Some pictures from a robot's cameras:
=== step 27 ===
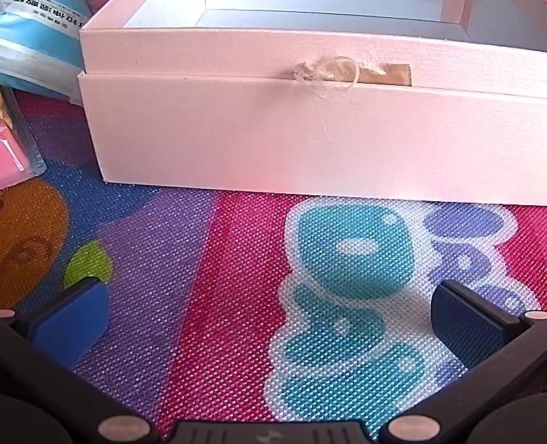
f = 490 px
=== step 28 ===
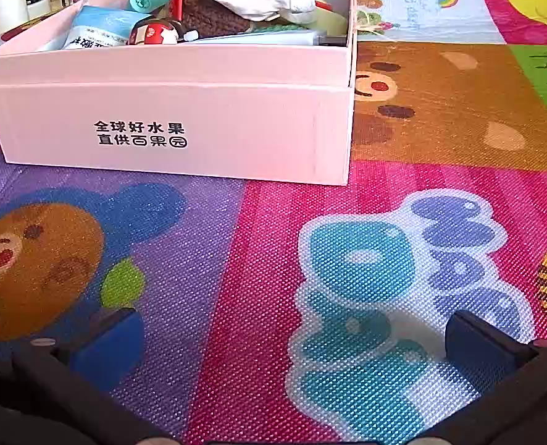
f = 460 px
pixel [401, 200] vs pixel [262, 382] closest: pixel [262, 382]
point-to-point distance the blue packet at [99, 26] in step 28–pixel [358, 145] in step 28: 17.0 cm
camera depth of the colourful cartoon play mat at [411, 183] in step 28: 21.9 cm
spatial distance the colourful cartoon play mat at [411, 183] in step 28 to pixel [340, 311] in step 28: 8.8 cm
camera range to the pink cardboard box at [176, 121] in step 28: 20.7 cm
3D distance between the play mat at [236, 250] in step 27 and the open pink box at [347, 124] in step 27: 5.9 cm
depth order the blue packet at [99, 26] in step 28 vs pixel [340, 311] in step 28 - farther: the blue packet at [99, 26] in step 28
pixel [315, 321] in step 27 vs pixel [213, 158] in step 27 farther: pixel [213, 158] in step 27
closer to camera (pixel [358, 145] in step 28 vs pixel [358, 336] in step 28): pixel [358, 336] in step 28
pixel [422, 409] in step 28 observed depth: 13.0 cm
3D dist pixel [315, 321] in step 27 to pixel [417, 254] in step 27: 4.7 cm
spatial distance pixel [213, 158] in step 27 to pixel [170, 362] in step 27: 7.9 cm
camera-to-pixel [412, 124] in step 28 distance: 26.4 cm
